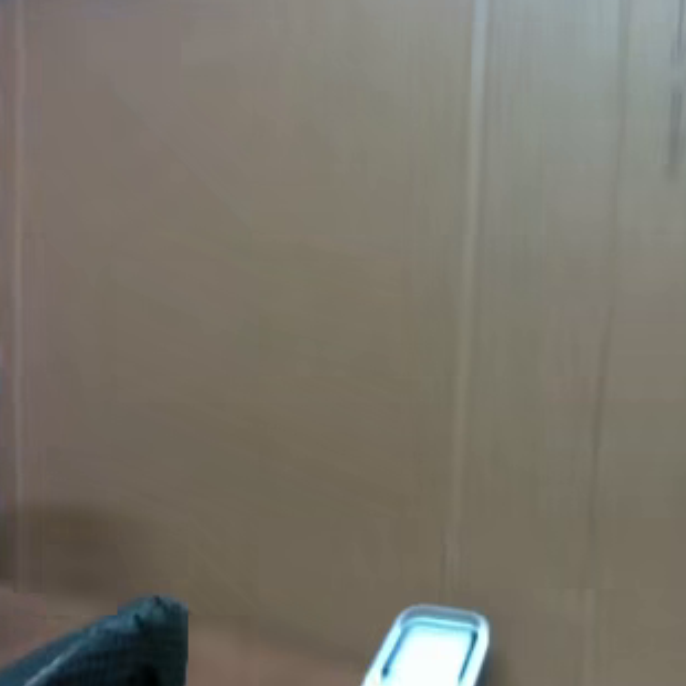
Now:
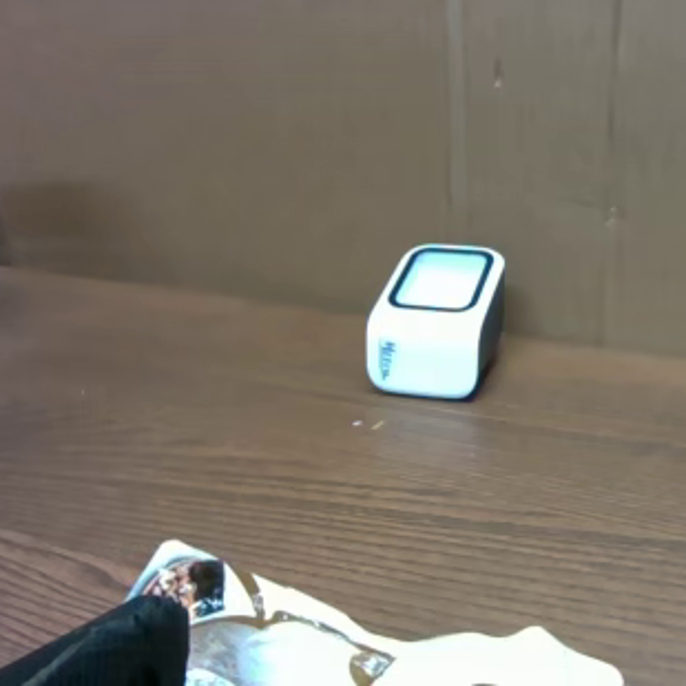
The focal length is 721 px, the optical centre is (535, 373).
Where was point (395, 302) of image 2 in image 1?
[385, 675]
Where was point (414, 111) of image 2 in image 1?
[420, 488]
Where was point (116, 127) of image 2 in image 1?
[150, 468]
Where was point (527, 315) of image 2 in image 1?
[507, 679]
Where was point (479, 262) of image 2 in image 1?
[466, 636]
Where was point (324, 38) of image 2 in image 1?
[349, 422]
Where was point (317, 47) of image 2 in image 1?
[342, 428]
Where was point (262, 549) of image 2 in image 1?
out of view
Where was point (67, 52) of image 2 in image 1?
[123, 403]
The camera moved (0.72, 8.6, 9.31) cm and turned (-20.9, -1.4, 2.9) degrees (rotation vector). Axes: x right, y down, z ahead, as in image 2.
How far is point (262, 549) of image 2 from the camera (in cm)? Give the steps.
In image 1: out of view, so can't triangulate
Estimated depth: about 39.7 cm
